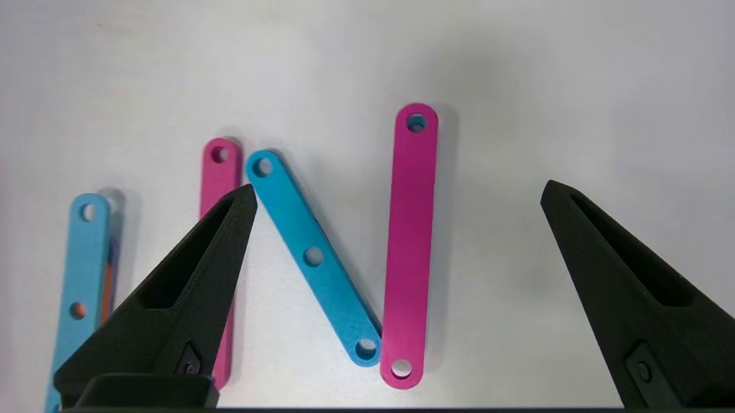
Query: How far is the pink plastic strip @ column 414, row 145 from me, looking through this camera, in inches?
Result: 6.7
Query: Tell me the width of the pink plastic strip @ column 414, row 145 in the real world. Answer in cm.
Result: 1.9
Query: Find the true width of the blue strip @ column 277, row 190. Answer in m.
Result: 0.019
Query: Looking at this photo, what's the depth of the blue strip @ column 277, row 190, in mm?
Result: 183
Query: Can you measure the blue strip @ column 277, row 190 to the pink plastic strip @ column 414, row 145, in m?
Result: 0.070
